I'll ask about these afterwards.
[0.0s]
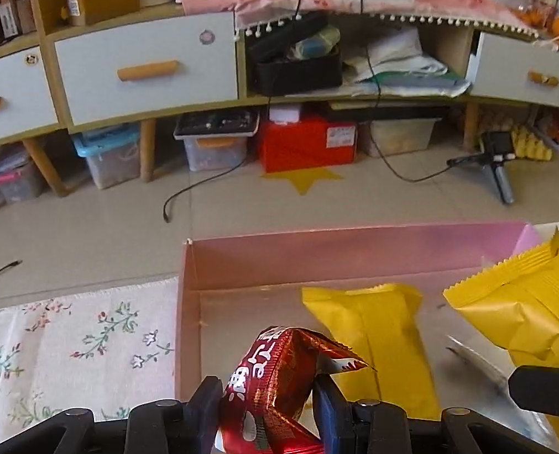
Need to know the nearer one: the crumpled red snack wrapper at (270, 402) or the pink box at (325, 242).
Should be the crumpled red snack wrapper.
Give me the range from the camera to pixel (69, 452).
Pixel (69, 452) sits about 6.6 centimeters away.
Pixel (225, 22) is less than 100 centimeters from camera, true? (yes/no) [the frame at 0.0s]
yes
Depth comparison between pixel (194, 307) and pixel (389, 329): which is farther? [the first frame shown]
Pixel (194, 307) is the farther one.
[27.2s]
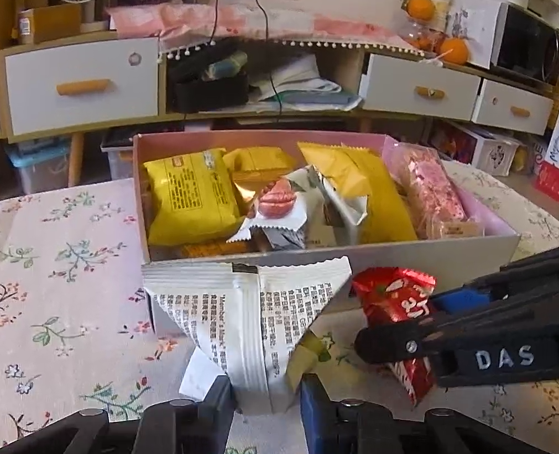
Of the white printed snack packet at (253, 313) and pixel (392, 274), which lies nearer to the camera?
Pretty sure it's the white printed snack packet at (253, 313).
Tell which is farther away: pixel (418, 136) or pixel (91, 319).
I'd go with pixel (418, 136).
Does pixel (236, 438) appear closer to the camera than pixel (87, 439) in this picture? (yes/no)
no
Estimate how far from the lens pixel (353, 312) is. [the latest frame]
Approximately 23.6 centimeters.
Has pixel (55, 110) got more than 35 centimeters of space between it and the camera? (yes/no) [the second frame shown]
yes
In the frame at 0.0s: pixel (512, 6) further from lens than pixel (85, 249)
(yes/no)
yes
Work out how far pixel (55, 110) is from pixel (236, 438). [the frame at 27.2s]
My estimate is 92.7 centimeters.
